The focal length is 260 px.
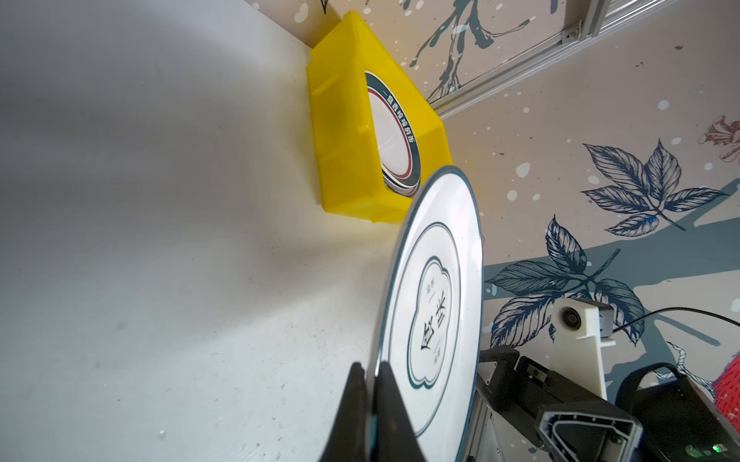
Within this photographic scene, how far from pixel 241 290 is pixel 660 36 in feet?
2.715

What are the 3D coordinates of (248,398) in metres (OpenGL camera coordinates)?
(-0.098, -0.132, -0.213)

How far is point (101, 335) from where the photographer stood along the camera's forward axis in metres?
0.151

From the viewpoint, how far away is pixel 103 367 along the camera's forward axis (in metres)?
0.149

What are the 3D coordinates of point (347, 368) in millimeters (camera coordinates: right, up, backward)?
(-25, -160, -312)

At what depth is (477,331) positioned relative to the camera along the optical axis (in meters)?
0.206

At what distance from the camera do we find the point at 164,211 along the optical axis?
7.59 inches

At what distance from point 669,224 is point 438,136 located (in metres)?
0.473

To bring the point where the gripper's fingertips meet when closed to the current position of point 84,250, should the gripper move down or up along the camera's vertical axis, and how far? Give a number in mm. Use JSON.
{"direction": "up", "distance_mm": 37}

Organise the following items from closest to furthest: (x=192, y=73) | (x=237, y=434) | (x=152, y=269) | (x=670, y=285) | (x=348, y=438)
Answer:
(x=348, y=438), (x=152, y=269), (x=237, y=434), (x=192, y=73), (x=670, y=285)

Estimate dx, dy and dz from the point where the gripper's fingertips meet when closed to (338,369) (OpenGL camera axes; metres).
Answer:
(-0.034, -0.105, -0.206)

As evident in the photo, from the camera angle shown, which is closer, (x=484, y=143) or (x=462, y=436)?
(x=462, y=436)

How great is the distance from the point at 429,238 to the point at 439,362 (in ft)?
0.267

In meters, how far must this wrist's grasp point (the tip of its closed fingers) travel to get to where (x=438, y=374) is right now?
0.098

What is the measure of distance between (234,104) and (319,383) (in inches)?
11.24

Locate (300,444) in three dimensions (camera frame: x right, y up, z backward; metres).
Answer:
(-0.062, -0.189, -0.240)

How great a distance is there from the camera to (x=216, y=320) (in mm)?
206

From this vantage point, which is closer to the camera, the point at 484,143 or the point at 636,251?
the point at 636,251

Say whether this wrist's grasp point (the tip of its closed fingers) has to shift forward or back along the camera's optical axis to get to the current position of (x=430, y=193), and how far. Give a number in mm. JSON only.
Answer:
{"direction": "forward", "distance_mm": 42}

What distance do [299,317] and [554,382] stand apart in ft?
0.865

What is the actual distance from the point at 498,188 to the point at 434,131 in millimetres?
215

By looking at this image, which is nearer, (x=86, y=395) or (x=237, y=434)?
(x=86, y=395)

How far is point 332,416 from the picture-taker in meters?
0.277

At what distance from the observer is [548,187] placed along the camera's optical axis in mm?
607

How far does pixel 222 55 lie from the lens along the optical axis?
271 mm

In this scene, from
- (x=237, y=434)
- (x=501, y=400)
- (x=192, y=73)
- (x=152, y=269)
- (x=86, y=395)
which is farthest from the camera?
(x=501, y=400)

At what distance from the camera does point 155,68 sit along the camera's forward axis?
21.3cm
